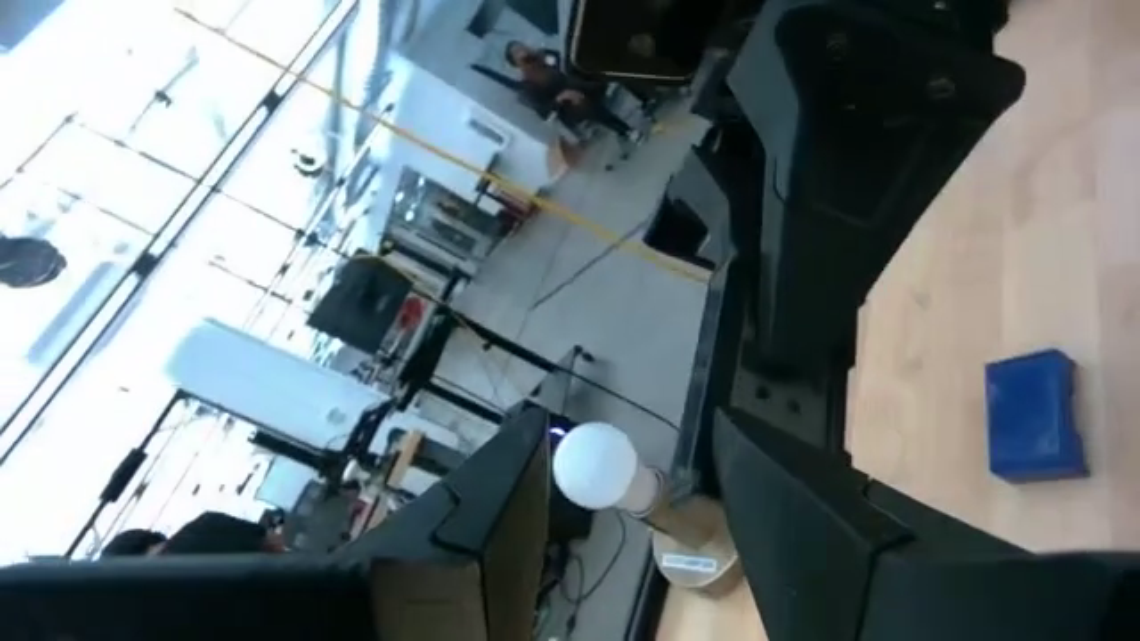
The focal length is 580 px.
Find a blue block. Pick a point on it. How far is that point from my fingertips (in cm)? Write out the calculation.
Where the fingertips would meet: at (628, 427), depth ≈ 11.0 cm
Blue block: at (1030, 426), depth ≈ 27.3 cm
Ahead = object depth - fingertip depth = 27.3 - 11.0 = 16.3 cm
Right of the fingertips ≈ 20.8 cm
Down from the fingertips ≈ 2.9 cm
Distance = √(ahead² + right² + down²) = √(16.3² + 20.8² + 2.9²) = 26.6 cm
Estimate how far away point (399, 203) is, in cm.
469.4
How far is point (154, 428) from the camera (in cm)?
340.2
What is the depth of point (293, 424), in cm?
353.0
